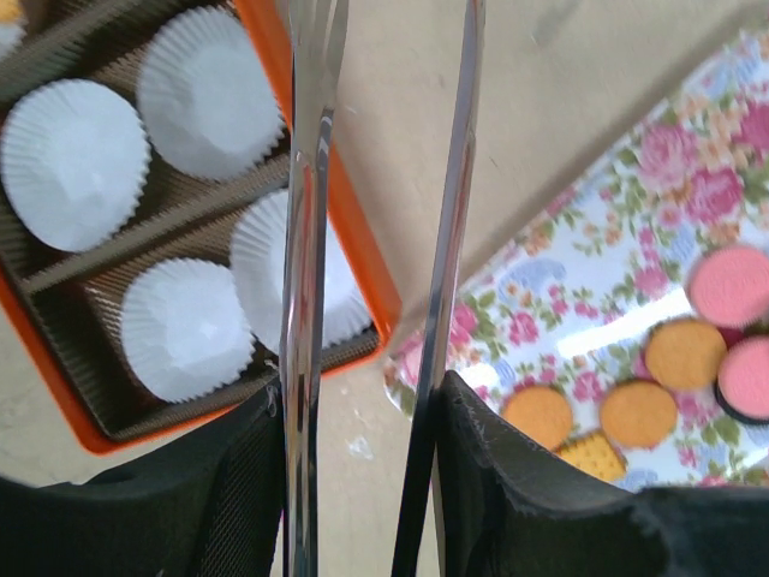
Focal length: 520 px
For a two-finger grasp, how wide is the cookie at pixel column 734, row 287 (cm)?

Roughly 5 centimeters

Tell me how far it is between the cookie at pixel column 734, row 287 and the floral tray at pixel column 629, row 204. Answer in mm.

Roughly 72 millimeters

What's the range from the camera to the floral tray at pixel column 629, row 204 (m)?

Roughly 0.28 meters

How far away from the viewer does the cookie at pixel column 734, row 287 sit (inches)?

Roughly 11 inches

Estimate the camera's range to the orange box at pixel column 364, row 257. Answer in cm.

Roughly 26 centimeters

